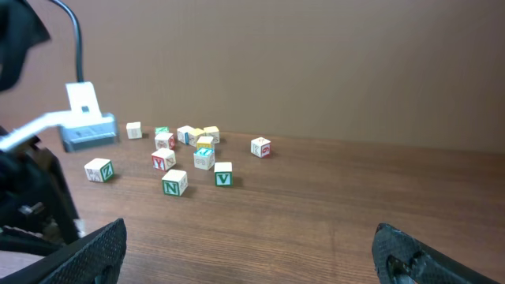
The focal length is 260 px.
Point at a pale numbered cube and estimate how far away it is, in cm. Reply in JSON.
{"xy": [163, 156], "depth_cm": 47.5}
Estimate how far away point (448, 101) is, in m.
0.54
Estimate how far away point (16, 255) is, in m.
0.30
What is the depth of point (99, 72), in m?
0.64
